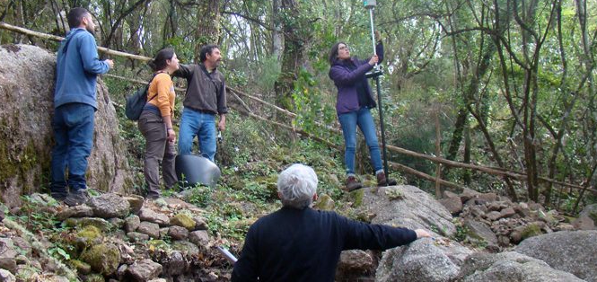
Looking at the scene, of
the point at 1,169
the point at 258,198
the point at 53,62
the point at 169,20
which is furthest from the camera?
the point at 169,20

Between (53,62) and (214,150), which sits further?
(214,150)

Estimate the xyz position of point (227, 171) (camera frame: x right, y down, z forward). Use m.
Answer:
(-0.94, 0.41, 8.19)

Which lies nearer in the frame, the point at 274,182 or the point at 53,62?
the point at 53,62

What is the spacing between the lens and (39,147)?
561 centimetres

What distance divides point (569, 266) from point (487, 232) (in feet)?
7.05

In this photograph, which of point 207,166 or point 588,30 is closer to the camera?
point 207,166

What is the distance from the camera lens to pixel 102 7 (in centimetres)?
1330

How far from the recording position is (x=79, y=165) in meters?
5.38

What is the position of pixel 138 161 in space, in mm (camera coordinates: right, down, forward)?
(-2068, 261, 7990)

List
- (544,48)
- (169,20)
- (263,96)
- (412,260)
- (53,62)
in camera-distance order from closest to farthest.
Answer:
(412,260) < (53,62) < (544,48) < (263,96) < (169,20)

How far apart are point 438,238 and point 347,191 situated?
2513 millimetres

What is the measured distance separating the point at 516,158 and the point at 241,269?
28.1 feet

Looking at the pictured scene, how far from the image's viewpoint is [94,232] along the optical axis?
15.1 feet

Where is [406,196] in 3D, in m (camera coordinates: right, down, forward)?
(1.21, 0.62, 6.99)

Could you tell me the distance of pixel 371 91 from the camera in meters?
7.37

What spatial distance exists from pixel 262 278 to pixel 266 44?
48.5 feet

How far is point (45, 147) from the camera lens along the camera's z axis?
18.6 feet

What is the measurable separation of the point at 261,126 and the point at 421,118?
2.94 meters

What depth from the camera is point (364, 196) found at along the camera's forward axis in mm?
7214

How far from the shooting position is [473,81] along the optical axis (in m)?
10.0

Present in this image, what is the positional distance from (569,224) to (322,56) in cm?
498

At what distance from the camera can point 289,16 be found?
12.0 metres
